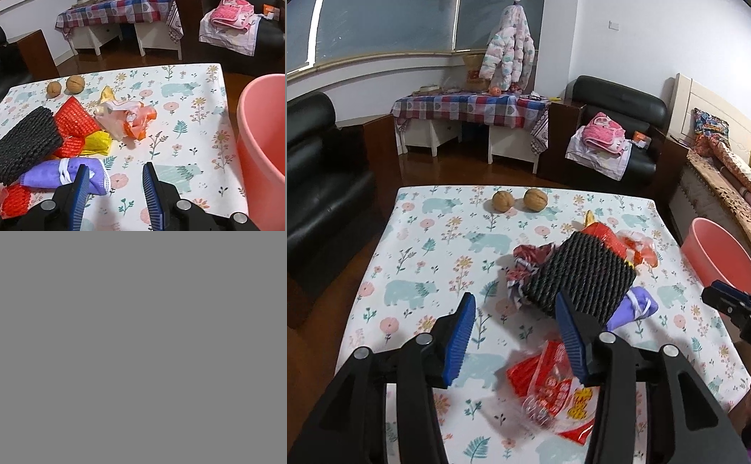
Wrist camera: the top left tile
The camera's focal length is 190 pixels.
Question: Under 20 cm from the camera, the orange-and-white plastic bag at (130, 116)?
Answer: no

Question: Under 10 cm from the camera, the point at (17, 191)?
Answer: no

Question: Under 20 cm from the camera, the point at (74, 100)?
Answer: no

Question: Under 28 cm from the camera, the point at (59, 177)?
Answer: yes

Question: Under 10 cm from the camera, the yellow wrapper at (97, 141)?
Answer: no

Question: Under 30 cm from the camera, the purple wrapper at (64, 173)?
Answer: yes

